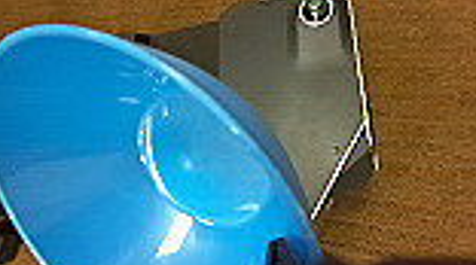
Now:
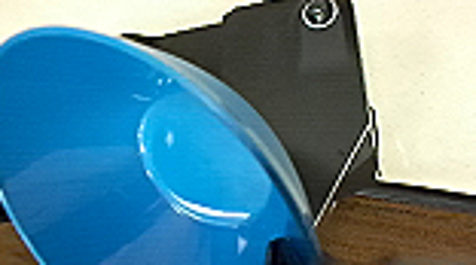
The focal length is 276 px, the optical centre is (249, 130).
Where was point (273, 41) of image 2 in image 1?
[269, 38]
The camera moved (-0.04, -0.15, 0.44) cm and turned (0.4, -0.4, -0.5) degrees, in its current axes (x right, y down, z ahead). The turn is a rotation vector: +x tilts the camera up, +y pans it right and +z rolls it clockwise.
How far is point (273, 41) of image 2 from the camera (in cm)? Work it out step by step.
In image 1: (269, 38)
Lens distortion: small
Corrected for the turn = (269, 38) rotated by (-0.4, 0.4, 0.5) degrees = (272, 40)
Parallax in x = 272 - 273 = -1 px, too small to triangulate
Depth ≈ 46.7 cm
